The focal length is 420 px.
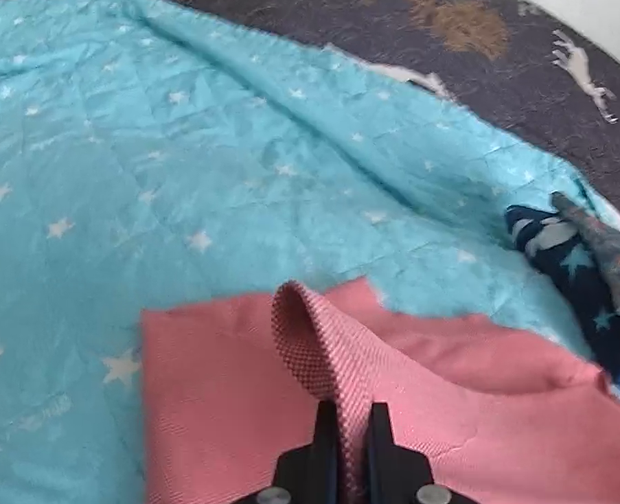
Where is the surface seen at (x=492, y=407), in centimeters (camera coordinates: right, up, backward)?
(11.6, -9.7, -24.0)

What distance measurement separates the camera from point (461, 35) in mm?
840

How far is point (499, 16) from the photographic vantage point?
0.886m

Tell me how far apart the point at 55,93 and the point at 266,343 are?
0.531 metres

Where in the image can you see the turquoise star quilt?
(61, 207)

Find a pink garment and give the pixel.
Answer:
(473,426)

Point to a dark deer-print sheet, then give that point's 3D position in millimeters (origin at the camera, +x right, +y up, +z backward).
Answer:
(439,1), at (282, 609, -850)

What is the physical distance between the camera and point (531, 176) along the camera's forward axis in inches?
29.05

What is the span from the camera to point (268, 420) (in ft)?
0.624

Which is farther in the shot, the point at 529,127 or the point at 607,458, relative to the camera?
the point at 529,127

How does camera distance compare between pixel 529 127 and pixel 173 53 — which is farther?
pixel 529 127

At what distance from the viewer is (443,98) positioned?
2.439 ft

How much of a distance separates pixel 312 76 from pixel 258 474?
61.4cm

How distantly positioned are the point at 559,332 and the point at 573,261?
11.1 centimetres

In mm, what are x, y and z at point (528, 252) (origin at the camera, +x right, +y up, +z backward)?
(297, 7, -528)

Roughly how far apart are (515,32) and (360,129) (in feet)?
2.075

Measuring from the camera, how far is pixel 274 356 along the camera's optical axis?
0.220 metres

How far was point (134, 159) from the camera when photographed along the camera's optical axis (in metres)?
0.384

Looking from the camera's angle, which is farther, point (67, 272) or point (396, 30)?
point (396, 30)

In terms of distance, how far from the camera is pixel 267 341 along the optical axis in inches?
8.92
